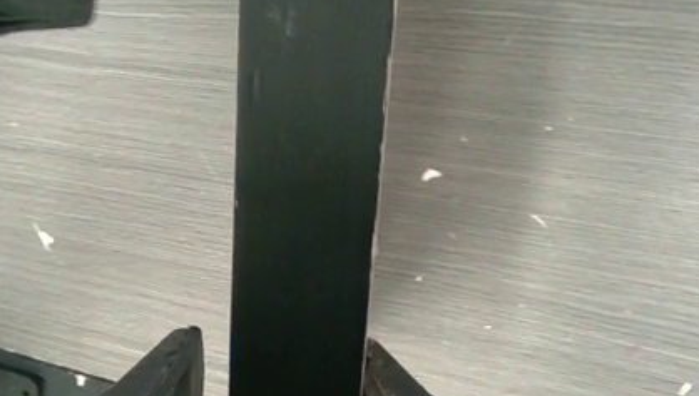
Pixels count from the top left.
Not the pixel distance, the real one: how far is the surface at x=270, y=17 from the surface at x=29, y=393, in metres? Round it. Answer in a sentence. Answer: They're about 0.52 m apart.
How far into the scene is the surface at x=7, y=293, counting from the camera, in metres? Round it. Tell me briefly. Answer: 0.52 m or so.
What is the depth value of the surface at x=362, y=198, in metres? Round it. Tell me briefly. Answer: Roughly 0.10 m.
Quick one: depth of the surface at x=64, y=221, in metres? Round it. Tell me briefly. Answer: 0.50 m from the camera.
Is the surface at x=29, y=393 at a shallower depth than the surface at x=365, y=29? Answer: No.
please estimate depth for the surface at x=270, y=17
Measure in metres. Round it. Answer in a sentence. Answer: I'd say 0.10 m.
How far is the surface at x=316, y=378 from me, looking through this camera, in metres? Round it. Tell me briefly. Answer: Roughly 0.11 m from the viewpoint.
